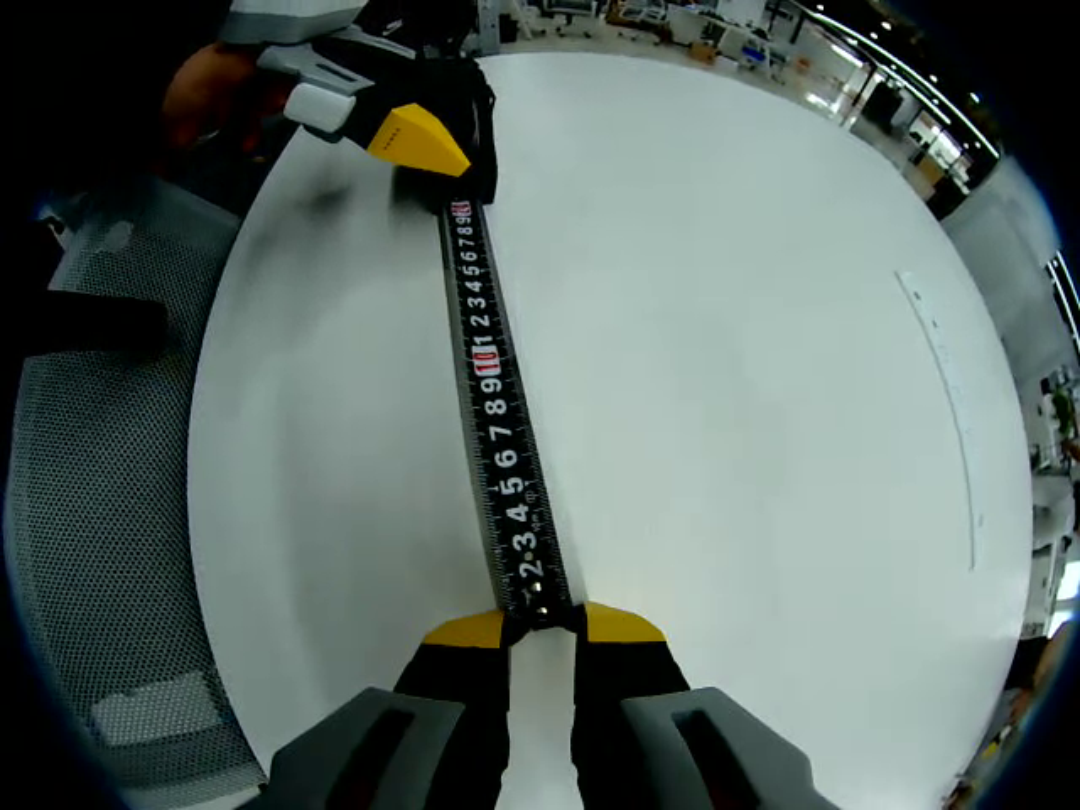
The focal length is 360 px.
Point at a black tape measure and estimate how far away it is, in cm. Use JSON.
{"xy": [527, 569], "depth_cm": 10.9}
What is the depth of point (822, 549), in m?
0.131
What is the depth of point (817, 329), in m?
0.157
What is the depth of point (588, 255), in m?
0.161
